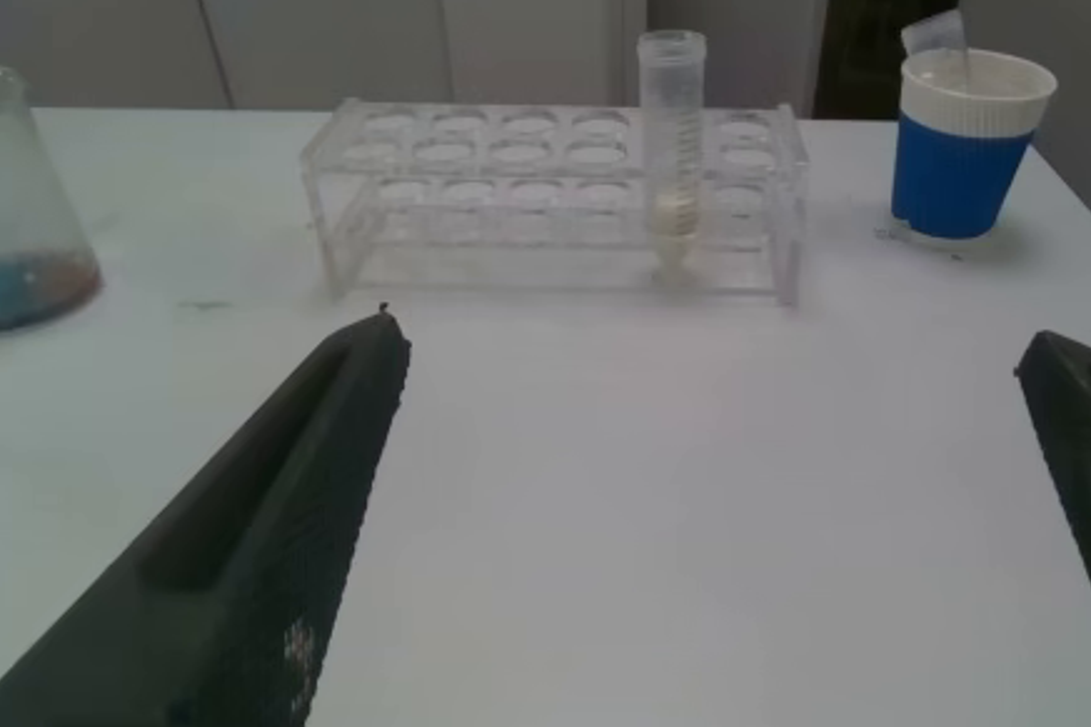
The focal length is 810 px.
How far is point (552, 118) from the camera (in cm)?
42.6
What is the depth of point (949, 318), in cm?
40.7
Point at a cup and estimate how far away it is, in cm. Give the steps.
Pixel: (977, 98)
Endpoints: (965, 240), (980, 51)
Size in the image = √((980 - 965)² + (240 - 51)²) = 190 px
Real size ≈ 10.1 cm
Depth = focal length · real size / size in the image = 810 · 10.1 / 190 = 43.1 cm
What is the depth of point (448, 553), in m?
0.291
